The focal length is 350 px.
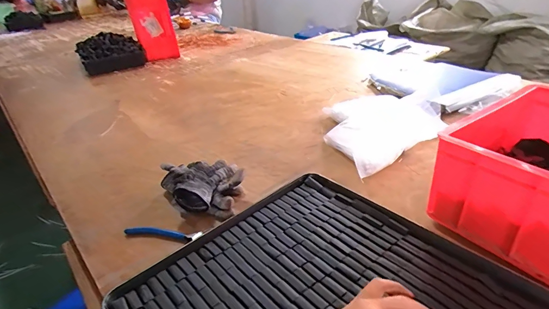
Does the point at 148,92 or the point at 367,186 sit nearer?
the point at 367,186

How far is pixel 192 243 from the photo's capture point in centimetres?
51.3

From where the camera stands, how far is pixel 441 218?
1.741 ft

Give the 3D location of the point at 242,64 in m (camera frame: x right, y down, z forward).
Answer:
(-0.126, -0.350, 1.349)

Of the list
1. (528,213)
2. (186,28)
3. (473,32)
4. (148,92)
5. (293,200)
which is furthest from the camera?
(473,32)

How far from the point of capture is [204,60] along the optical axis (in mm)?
1413

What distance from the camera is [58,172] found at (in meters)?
0.737

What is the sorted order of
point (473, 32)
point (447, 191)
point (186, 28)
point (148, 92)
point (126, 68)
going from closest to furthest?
point (447, 191) → point (148, 92) → point (126, 68) → point (186, 28) → point (473, 32)

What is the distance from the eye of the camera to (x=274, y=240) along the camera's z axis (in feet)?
1.690

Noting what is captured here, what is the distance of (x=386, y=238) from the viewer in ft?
1.659

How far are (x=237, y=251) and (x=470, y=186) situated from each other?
338 mm

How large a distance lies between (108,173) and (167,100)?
36.1 centimetres

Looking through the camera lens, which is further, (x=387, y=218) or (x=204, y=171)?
(x=204, y=171)

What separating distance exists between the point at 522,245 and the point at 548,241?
0.095 ft

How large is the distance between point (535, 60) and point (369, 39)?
3.795 ft

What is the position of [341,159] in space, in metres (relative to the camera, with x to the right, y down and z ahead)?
(0.139, 0.010, 0.724)

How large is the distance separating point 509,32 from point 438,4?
0.576 meters

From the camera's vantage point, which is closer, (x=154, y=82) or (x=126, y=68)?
(x=154, y=82)

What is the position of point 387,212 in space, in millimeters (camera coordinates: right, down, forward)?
(178, 91, 547)

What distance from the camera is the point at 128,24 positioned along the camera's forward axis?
210.1cm

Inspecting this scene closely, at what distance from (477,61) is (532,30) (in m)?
0.349

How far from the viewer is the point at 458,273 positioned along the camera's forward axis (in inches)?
17.52

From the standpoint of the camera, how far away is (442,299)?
41.5cm
